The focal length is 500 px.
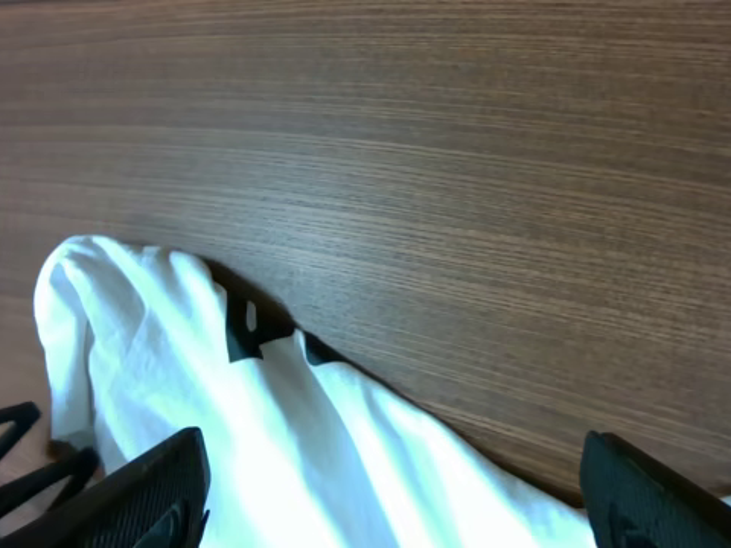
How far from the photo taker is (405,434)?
0.26 m

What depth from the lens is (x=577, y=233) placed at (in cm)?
23.0

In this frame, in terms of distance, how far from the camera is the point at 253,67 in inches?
12.79

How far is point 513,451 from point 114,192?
32.1 centimetres

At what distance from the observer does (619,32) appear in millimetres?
228

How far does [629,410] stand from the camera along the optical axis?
21.4 centimetres

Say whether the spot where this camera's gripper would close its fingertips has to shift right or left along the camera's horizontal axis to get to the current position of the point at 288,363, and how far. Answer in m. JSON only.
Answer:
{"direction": "left", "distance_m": 0.051}

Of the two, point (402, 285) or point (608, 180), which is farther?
point (402, 285)

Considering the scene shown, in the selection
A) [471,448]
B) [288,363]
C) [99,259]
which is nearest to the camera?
[471,448]

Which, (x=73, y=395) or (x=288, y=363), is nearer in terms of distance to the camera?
(x=288, y=363)

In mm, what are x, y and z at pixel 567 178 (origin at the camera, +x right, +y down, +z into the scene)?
(99, -47, 234)

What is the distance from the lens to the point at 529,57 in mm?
247

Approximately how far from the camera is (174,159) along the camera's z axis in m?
0.35

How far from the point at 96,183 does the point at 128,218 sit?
1.78 inches

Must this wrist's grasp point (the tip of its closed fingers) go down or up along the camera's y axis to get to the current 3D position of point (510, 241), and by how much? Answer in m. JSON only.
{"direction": "up", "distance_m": 0.051}

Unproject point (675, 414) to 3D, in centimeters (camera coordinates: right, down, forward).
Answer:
(13.6, 6.2, 20.6)

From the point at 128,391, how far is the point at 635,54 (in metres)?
0.34

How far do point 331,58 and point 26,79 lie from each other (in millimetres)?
291

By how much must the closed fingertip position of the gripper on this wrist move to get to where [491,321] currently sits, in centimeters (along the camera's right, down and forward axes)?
(5.6, -1.0, 15.0)

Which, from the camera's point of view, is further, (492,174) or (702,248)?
(492,174)

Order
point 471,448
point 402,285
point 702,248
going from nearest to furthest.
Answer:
point 702,248 → point 471,448 → point 402,285

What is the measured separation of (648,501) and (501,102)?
0.728ft

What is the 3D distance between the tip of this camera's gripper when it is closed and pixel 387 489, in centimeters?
18.2

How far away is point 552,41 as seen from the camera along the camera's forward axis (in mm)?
242

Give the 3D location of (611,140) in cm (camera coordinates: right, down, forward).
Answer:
(11.8, -6.4, 22.6)

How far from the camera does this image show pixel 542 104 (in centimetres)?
24.2

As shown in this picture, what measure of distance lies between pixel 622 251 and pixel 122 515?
0.22 metres
